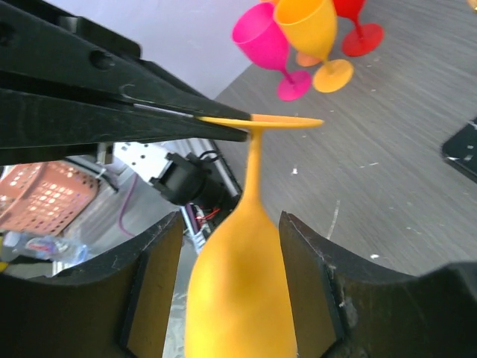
| the stem located at [250, 194] distance from lens | 7.0 inches |
| the stem located at [250, 194] horizontal side vs hand | right |
